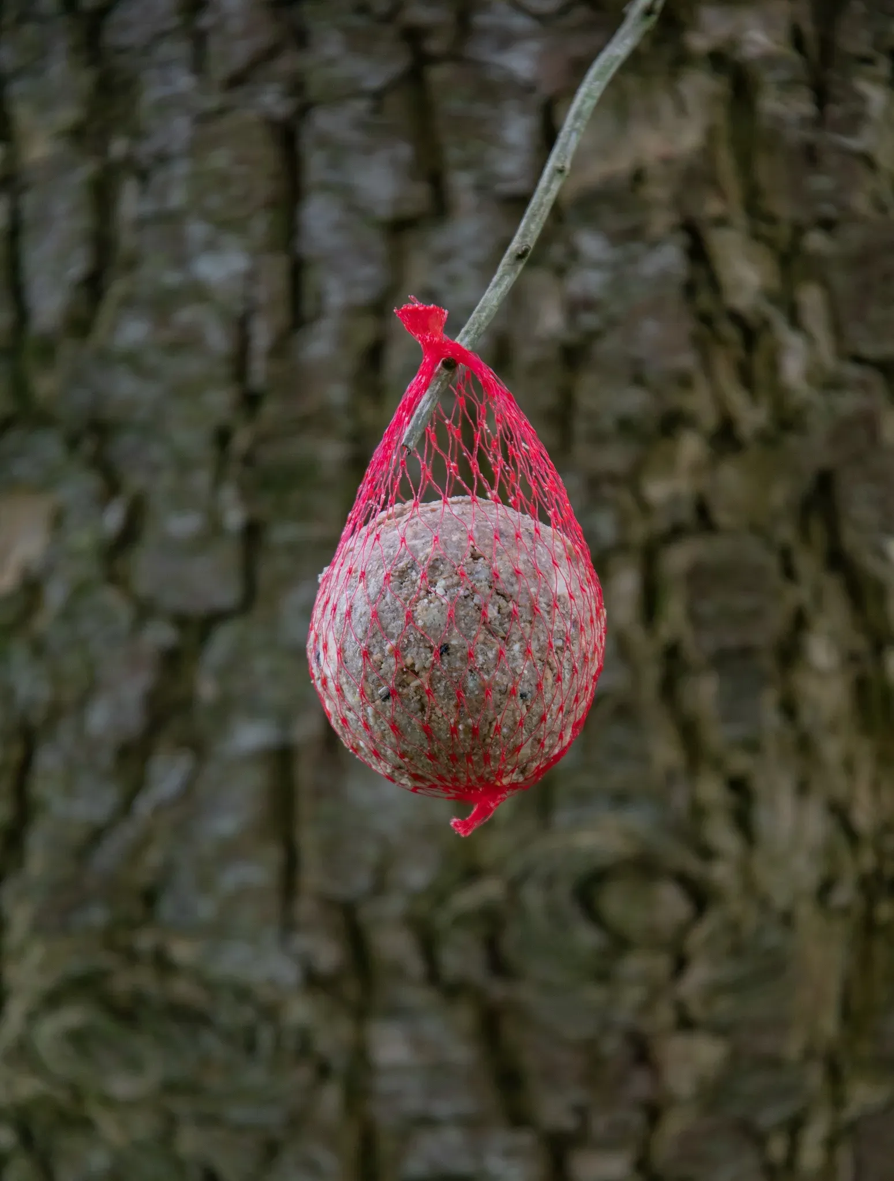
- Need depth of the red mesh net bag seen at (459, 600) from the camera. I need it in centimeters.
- Somewhere near 36.4cm.
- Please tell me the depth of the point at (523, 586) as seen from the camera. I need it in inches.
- Roughly 14.5in from the viewpoint.
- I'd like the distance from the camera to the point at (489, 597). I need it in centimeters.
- Around 36.4cm.
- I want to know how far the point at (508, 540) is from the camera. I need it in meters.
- Depth: 0.374m.
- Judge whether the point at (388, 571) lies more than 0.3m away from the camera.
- yes
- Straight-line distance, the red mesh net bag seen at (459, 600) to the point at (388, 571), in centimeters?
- Approximately 1.8cm.
